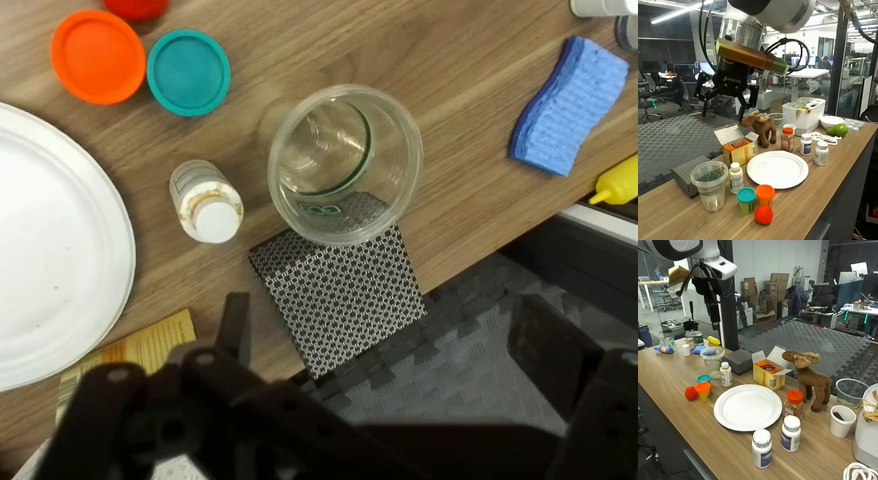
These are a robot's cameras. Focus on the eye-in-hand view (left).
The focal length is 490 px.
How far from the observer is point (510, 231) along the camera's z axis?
50.9cm

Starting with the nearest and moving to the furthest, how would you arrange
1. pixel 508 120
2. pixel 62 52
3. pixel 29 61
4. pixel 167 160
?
1. pixel 62 52
2. pixel 29 61
3. pixel 167 160
4. pixel 508 120

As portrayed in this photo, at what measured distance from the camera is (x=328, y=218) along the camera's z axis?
1.055 ft

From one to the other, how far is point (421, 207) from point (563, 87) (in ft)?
0.523

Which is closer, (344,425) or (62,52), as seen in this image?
(344,425)

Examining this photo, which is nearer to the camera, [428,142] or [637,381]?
[637,381]

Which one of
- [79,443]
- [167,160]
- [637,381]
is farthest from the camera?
[167,160]

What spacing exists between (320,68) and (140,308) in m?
0.241

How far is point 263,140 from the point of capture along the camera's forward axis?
360 millimetres

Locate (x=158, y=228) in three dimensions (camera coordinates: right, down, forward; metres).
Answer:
(-0.127, -0.009, 0.377)

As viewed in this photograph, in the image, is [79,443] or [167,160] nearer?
[79,443]

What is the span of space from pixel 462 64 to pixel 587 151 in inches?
7.06

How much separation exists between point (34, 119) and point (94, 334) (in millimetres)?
165

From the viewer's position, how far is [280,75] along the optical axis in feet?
1.211

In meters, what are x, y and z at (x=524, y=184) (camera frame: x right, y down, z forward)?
(0.201, -0.054, 0.493)

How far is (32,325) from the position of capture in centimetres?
36.6

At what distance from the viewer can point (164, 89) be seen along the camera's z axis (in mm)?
297

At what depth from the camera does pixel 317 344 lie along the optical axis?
397 millimetres

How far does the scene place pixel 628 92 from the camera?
49.6 centimetres

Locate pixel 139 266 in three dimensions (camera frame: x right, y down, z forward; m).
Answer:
(-0.144, 0.021, 0.382)

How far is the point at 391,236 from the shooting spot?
385 millimetres

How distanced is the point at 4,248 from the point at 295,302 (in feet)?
0.708

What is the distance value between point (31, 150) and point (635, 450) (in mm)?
350
